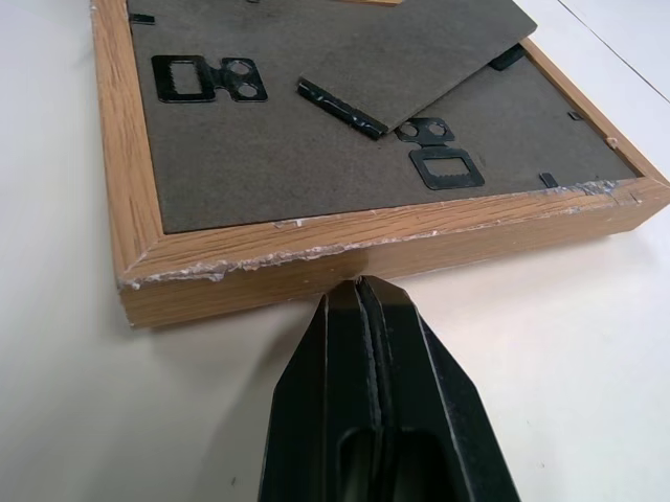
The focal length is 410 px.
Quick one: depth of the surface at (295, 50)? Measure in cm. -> Maybe 13.2 cm.
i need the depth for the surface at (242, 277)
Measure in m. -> It's 0.081 m away.
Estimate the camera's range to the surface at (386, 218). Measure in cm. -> The surface at (386, 218) sits about 9.8 cm away.
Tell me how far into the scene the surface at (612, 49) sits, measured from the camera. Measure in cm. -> That's 27.5 cm.
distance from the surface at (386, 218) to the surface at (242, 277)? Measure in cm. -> That's roughly 3.7 cm.
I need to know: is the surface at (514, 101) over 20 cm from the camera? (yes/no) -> No
